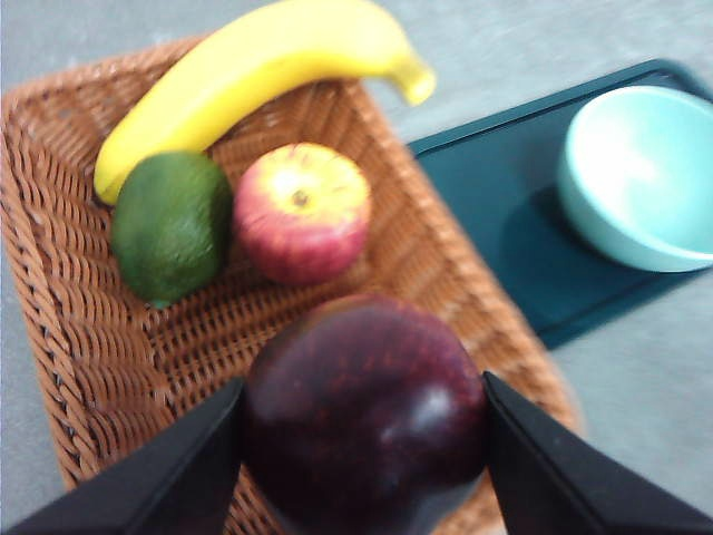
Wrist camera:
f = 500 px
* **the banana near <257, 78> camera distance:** 266 mm
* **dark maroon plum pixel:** <364, 411>
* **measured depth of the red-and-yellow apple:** 239 mm
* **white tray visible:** no
